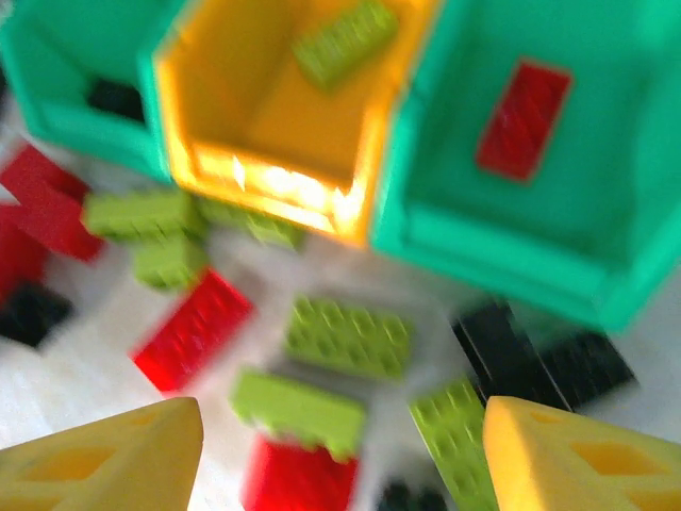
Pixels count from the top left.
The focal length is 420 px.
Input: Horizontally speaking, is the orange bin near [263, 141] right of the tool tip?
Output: no
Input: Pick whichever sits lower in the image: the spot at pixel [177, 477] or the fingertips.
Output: the spot at pixel [177, 477]
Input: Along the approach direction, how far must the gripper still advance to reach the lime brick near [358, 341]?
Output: 10.2 cm
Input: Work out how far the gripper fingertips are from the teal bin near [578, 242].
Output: 18.4 cm
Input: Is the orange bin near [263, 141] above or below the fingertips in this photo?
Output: above
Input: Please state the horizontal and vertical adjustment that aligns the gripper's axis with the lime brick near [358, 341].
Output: right 0.8 cm, down 5.5 cm
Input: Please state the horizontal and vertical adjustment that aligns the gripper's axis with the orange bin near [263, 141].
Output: left 5.0 cm, up 2.3 cm
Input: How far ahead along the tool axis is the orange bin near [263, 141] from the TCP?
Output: 21.1 cm
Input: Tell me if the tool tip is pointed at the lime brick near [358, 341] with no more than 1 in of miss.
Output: no
